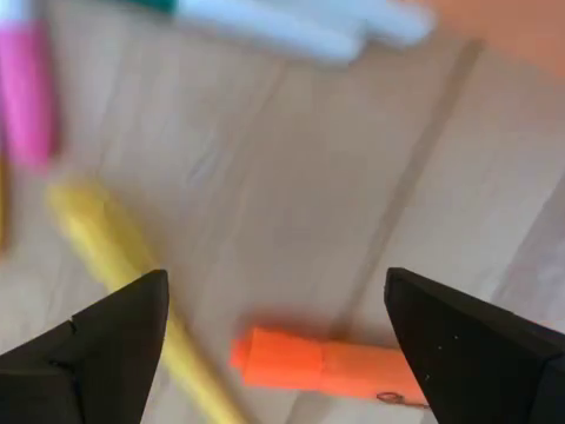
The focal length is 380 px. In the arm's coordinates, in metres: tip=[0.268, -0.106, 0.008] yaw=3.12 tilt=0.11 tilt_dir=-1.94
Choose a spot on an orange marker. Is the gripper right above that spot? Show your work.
Orange marker: pixel (326, 365)
Going straight down, the gripper lands at: (268, 264)
Offset right in the picture ≈ 0.020 m
Offset up in the picture ≈ -0.035 m
Picture right, in the arm's axes = (cos(yaw), sin(yaw)) = (cos(3.12), sin(3.12)) = (-1.000, 0.022)
Picture up, in the arm's axes = (-sin(yaw), cos(yaw)) = (-0.022, -1.000)
Move = offset right × picture right + offset up × picture up = 0.020 × (-1.000, 0.022) + (-0.035) × (-0.022, -1.000) = (-0.019, 0.035) m
New position = tip + move = (0.268, -0.106) + (-0.019, 0.035) = (0.249, -0.071) m
Distance to move = √((-0.019)² + 0.035²) = 0.040 m
Lined up (within 0.02 m)? 0.040 ≥ 0.02, so no
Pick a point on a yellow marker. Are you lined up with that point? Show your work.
Yellow marker: pixel (108, 238)
Going straight down, the gripper lands at: (268, 264)
Offset right in the picture ≈ -0.049 m
Offset up in the picture ≈ 0.010 m
Picture right, in the arm's axes = (cos(yaw), sin(yaw)) = (cos(3.12), sin(3.12)) = (-1.000, 0.022)
Picture up, in the arm's axes = (-sin(yaw), cos(yaw)) = (-0.022, -1.000)
Move = offset right × picture right + offset up × picture up = -0.049 × (-1.000, 0.022) + 0.010 × (-0.022, -1.000) = (0.049, -0.011) m
New position = tip + move = (0.268, -0.106) + (0.049, -0.011) = (0.317, -0.117) m
Distance to move = √(0.049² + (-0.011)²) = 0.050 m
Lined up (within 0.02 m)? 0.050 ≥ 0.02, so no
